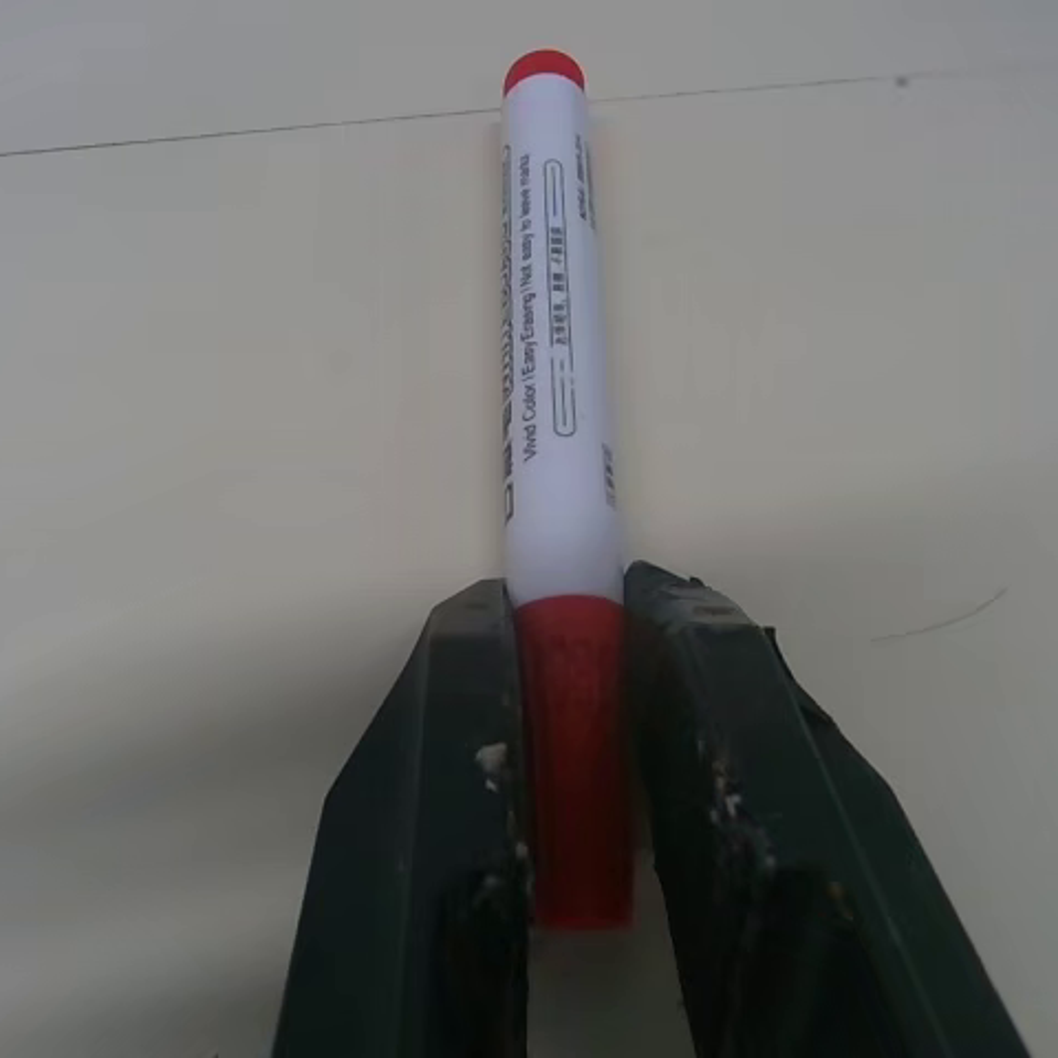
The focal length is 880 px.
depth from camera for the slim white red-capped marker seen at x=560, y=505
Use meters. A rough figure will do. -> About 0.10 m.
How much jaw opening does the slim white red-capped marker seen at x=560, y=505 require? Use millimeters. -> About 13 mm.
